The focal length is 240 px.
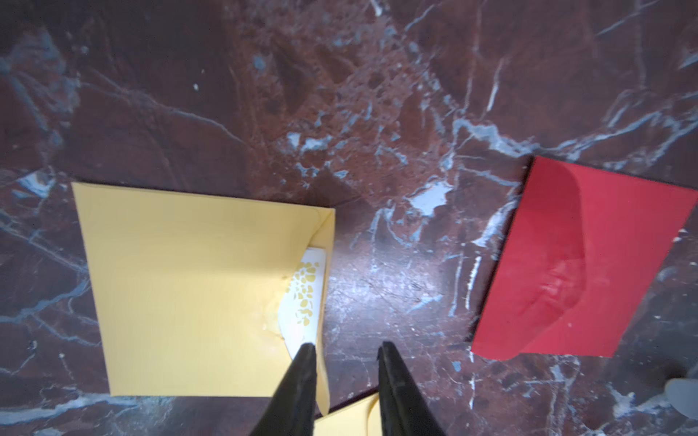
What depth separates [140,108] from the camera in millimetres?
99

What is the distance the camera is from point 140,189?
10.7 centimetres

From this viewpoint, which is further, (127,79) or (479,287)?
(479,287)

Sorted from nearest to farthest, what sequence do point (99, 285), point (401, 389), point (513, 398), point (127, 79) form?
point (401, 389)
point (127, 79)
point (99, 285)
point (513, 398)

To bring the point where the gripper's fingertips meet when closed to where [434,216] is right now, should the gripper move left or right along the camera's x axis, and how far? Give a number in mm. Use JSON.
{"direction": "right", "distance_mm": 45}

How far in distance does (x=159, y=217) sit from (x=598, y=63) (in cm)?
21.4

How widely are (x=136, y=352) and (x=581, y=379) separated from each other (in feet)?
0.931

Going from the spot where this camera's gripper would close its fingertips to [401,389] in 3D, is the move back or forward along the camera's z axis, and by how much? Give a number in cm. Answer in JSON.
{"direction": "back", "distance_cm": 2.5}

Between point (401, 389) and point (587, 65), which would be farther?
point (587, 65)

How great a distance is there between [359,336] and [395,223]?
66mm

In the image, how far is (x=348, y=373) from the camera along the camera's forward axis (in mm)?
148

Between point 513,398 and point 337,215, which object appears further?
point 513,398

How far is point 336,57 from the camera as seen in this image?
10.2cm

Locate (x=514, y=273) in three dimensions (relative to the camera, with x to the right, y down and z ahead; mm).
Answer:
(90, 28, 132)

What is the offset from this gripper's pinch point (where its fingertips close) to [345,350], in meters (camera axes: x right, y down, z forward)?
(-0.001, 0.022, 0.048)

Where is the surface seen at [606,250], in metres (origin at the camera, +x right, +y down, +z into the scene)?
(0.150, 0.018, 0.141)

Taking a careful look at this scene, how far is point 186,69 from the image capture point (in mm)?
97

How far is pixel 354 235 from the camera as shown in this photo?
0.124 m

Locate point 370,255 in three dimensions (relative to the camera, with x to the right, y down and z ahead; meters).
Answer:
(0.012, 0.019, 0.129)

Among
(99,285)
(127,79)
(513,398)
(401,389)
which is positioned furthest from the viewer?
(513,398)

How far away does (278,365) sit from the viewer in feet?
0.459

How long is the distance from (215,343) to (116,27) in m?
0.137

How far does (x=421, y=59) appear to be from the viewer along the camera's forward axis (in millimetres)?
106

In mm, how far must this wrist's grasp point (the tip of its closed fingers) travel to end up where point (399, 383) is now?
28

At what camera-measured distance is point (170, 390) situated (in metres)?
0.137

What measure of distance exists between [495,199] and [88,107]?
18.6cm

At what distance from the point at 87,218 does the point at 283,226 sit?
0.085 meters
